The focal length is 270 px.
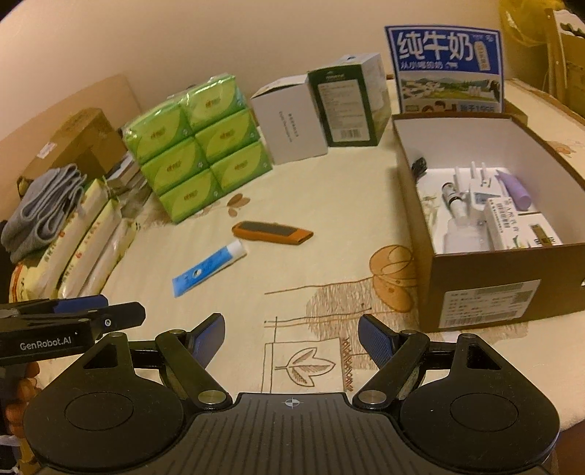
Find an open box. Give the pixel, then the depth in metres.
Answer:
[486,288], 0.190 metres

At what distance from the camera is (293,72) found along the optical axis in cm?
105.8

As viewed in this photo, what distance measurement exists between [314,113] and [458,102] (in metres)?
0.311

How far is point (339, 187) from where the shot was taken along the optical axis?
498mm

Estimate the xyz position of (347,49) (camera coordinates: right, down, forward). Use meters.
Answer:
(0.246, -0.904, 0.951)

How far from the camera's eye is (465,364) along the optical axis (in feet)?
0.210

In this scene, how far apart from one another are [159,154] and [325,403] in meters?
0.571

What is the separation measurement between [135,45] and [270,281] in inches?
58.51

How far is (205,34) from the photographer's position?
3.048 feet

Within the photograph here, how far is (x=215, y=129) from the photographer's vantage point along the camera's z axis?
0.520 m

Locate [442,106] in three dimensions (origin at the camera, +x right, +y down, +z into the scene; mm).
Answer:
(287, -280, 410)

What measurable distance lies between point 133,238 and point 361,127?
2.044ft

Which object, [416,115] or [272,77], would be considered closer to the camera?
[416,115]

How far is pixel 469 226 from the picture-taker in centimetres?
33.2

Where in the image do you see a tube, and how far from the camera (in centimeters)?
(210, 268), 42.3 centimeters

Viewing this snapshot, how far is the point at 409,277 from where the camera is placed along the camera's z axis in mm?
314

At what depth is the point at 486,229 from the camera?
309 mm

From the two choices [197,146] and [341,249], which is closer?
[341,249]

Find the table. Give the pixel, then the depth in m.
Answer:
(328, 227), 0.426 m

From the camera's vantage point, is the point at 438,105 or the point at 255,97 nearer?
the point at 438,105

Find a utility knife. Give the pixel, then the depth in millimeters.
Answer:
[272, 232], 434 millimeters

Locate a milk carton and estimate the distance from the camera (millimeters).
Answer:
(446,69), 353 millimeters
